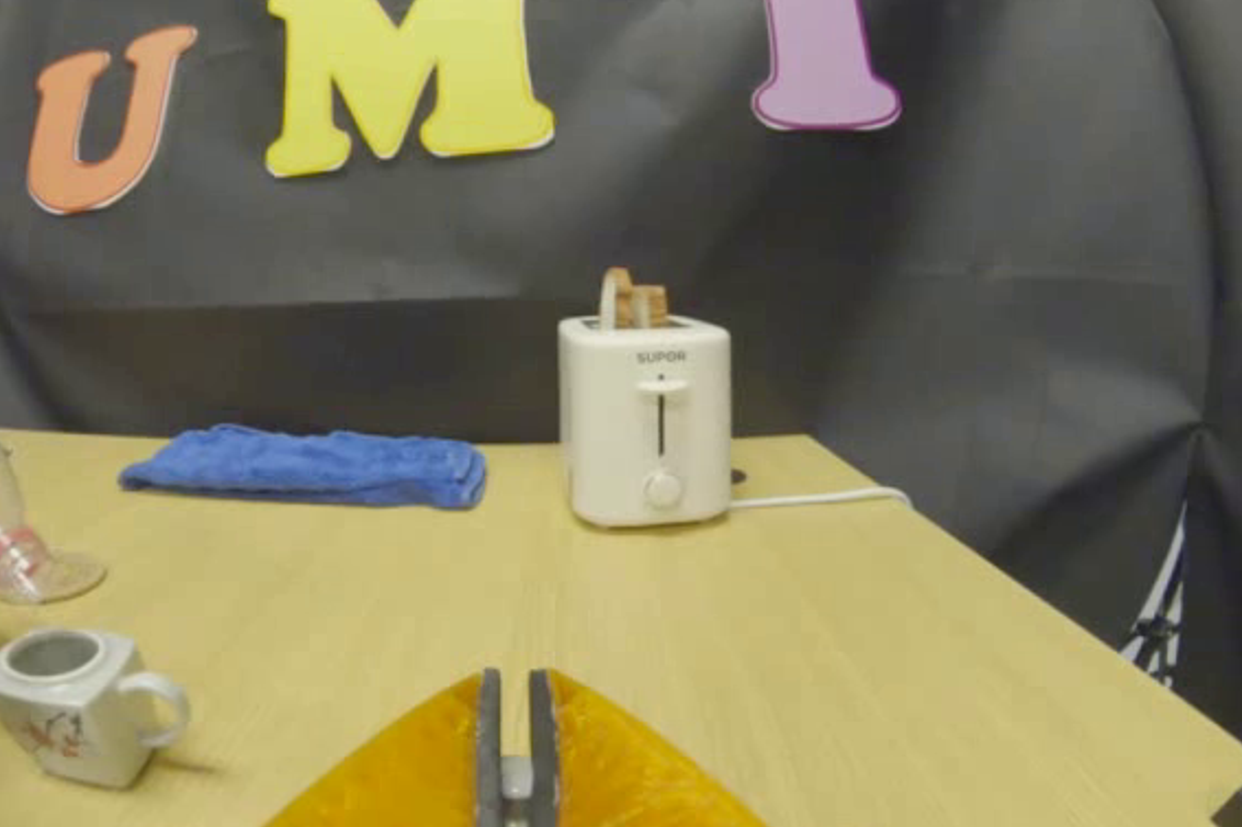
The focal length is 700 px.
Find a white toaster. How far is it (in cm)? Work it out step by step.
Position in the image: (641, 378)
Edge pixels: (561, 416), (730, 414)
Apparent size = sqrt((730 - 561)**2 + (416 - 414)**2) = 169 px
Physical size ~ 12.9 cm
Distance from the camera = focal length * physical size / apparent size = 700 * 12.9 / 169 = 53.4 cm
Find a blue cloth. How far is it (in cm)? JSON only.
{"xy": [378, 470], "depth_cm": 64.7}
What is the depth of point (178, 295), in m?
0.816
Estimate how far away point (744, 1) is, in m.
0.616
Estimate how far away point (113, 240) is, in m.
0.829
